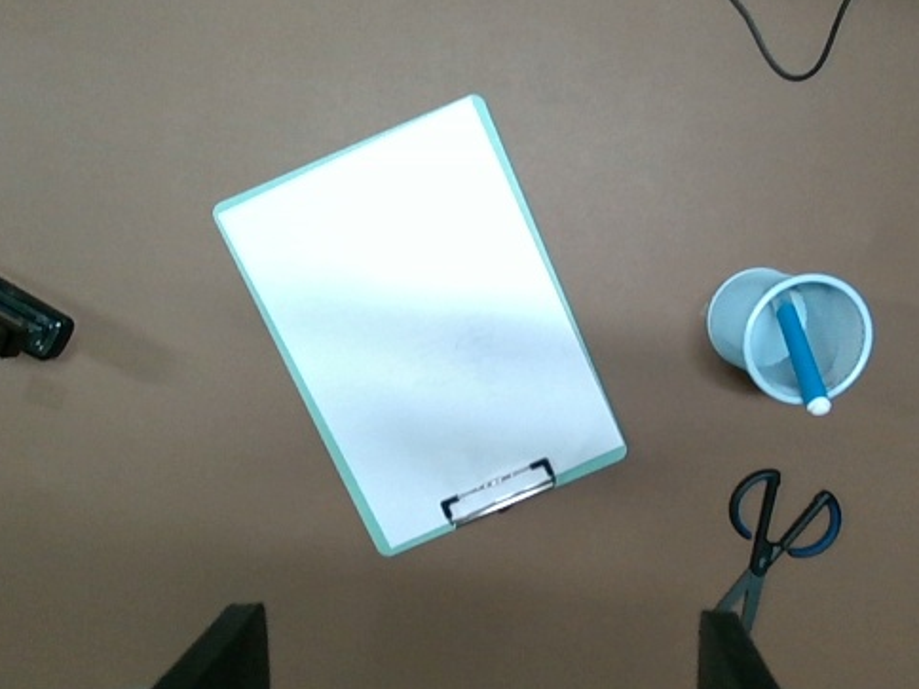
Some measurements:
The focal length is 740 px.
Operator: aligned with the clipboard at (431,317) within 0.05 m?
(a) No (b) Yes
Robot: (a)
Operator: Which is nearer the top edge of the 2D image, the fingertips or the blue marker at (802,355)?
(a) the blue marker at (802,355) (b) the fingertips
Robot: (a)
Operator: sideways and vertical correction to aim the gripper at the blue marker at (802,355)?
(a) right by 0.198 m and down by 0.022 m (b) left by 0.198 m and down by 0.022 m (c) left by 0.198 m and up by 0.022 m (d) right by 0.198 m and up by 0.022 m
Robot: (d)
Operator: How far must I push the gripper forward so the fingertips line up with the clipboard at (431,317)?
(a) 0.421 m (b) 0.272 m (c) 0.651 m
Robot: (a)
